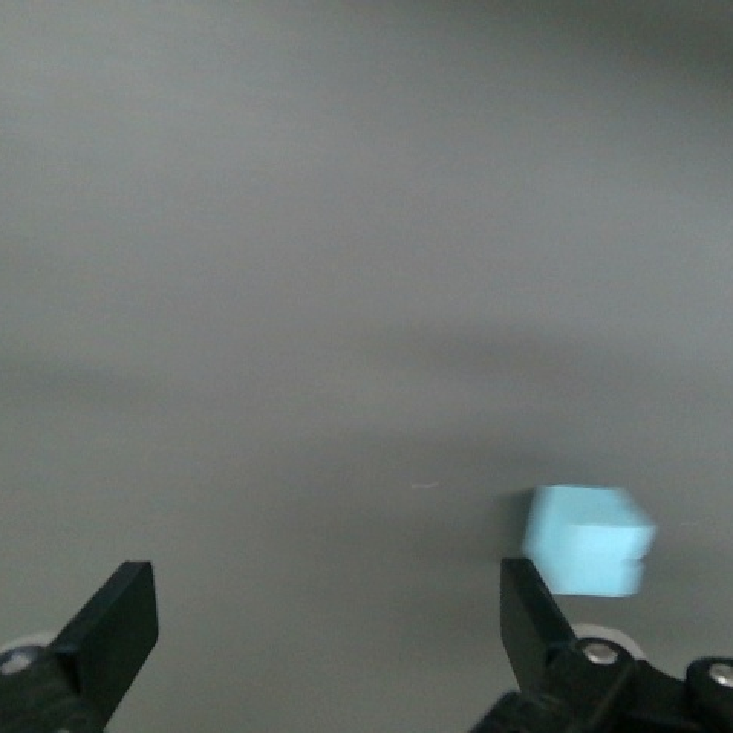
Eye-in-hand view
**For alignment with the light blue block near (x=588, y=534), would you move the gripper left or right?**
Right

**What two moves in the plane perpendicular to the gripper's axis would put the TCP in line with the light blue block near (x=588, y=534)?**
Right 176 mm / down 83 mm

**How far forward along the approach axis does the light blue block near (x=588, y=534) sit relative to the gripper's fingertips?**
Roughly 273 mm

